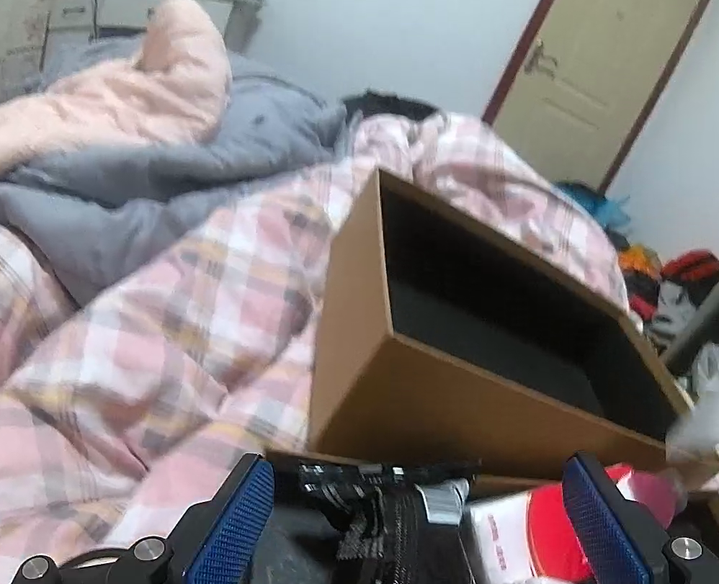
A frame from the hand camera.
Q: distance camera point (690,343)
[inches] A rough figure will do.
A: 43in
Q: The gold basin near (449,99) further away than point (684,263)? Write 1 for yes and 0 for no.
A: Gold basin not visible
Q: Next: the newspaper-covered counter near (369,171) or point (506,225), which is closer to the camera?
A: No newspaper-covered counter visible
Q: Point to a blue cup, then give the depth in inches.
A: Blue cup not visible
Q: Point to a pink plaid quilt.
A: (138,354)
